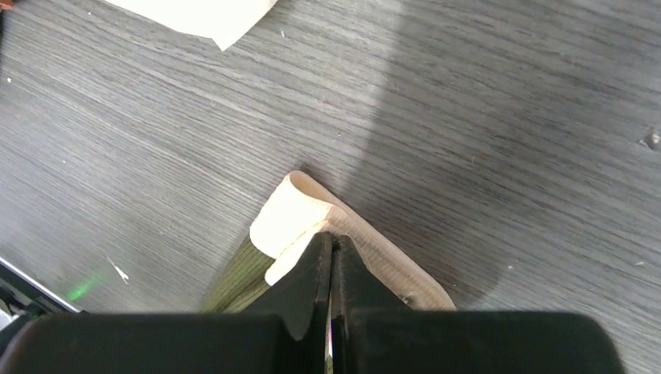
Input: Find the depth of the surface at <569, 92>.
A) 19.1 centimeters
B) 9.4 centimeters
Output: B
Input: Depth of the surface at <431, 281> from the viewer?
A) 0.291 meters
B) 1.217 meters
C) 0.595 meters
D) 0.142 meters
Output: D
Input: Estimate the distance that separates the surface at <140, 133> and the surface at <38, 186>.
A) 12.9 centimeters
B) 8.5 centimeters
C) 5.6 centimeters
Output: A
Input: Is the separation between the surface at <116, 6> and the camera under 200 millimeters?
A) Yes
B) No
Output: A
